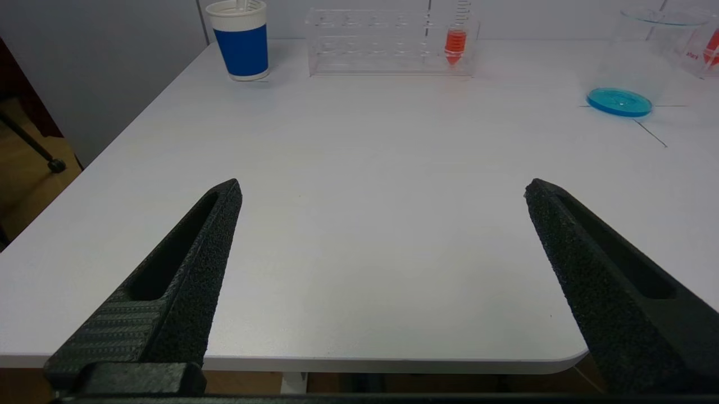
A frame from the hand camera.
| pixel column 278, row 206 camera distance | 31 centimeters |
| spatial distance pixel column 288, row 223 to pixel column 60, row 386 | 24 centimeters |
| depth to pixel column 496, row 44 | 64 centimeters |
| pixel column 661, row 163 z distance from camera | 36 centimeters |
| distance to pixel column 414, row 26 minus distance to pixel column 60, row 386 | 50 centimeters |
